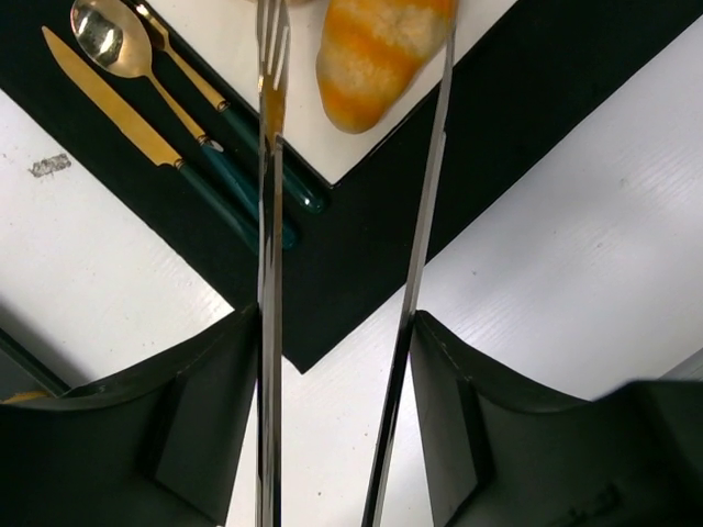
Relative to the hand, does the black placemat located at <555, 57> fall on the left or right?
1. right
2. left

1

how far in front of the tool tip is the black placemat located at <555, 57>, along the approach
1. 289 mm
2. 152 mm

2

